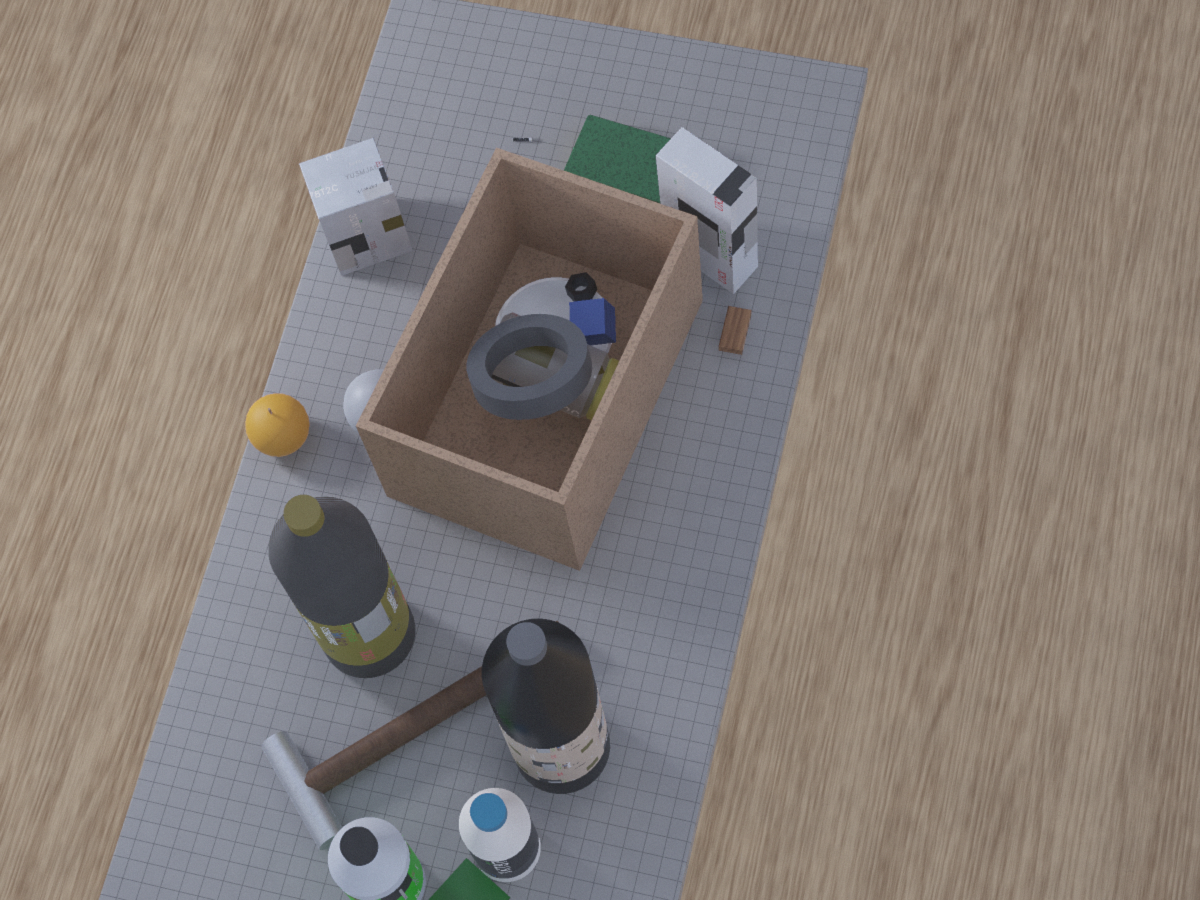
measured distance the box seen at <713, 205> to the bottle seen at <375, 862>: 0.66 metres
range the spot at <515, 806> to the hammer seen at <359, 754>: 0.19 metres
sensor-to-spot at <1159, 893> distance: 2.72 metres
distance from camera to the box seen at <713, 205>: 2.00 metres
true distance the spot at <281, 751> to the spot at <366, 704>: 0.09 metres
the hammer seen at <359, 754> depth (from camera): 1.96 metres
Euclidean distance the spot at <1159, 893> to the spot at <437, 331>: 1.27 metres
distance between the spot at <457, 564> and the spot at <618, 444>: 0.19 metres
